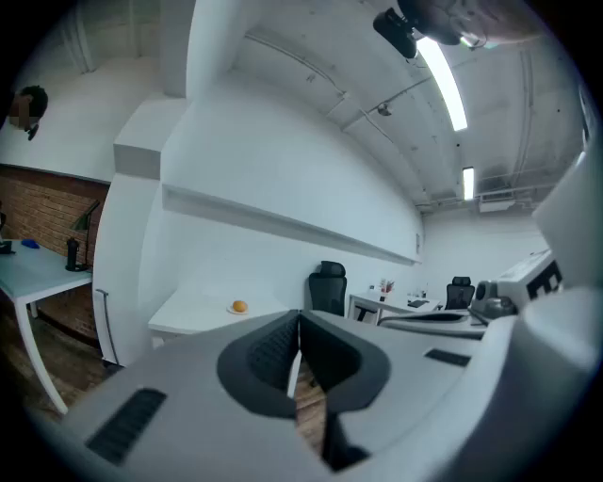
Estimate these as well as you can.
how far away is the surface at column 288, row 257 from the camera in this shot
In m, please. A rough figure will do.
1.4 meters
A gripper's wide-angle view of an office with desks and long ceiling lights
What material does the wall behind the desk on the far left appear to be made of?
Brick
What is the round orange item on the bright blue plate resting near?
The plate under the round orange item is white, not bright blue, and it sits on a white table by the wall.
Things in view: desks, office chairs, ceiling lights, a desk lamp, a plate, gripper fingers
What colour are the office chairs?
Black
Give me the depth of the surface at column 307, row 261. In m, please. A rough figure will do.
1.5 meters
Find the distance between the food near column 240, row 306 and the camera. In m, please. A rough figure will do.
0.7 meters
